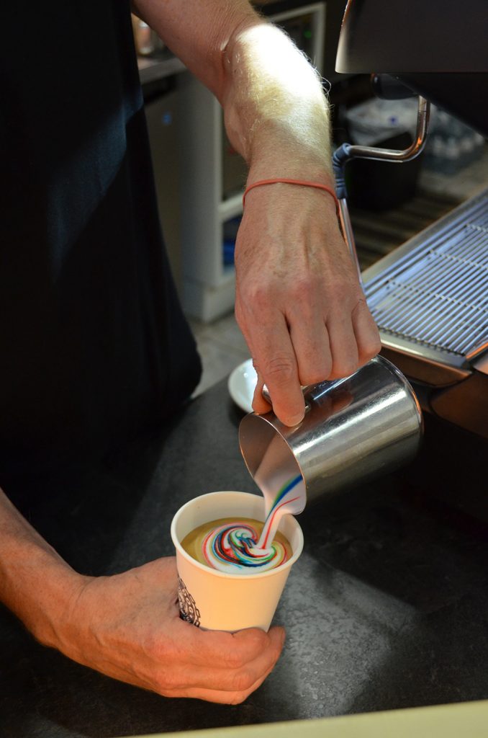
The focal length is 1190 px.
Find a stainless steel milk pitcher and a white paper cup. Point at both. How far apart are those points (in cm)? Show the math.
Stainless steel milk pitcher: pixel (337, 432), depth ≈ 72.3 cm
White paper cup: pixel (224, 587), depth ≈ 67.4 cm
Gap in the image plane ≈ 10.9 cm
Depth gap = 72.3 - 67.4 = 4.9 cm
Distance = √(gap in the image plane² + depth gap²) = √(10.9² + 4.9²) = 12.0 cm
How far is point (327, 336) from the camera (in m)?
0.703
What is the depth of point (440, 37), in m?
0.702
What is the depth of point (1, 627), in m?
0.776
